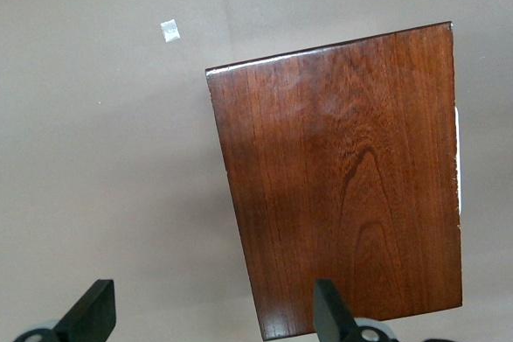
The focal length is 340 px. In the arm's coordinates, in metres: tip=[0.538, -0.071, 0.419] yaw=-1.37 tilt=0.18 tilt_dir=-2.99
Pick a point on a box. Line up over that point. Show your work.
Box: pixel (347, 183)
Spot straight below the gripper: (228, 164)
Error right in the image ≈ 0.132 m
Error up in the image ≈ -0.025 m
Image right, in the arm's axes = (cos(yaw), sin(yaw)) = (cos(-1.37), sin(-1.37)) = (0.199, -0.980)
Image up, in the arm's axes = (-sin(yaw), cos(yaw)) = (0.980, 0.199)
Move = error right × image right + error up × image up = 0.132 × (0.199, -0.980) + (-0.025) × (0.980, 0.199) = (0.002, -0.134) m
Goal = tip + move = (0.538, -0.071) + (0.002, -0.134) = (0.540, -0.205) m
Distance to move = √(0.002² + (-0.134)²) = 0.134 m
Lined up before moving (within 0.02 m)? 0.134 ≥ 0.02, so no
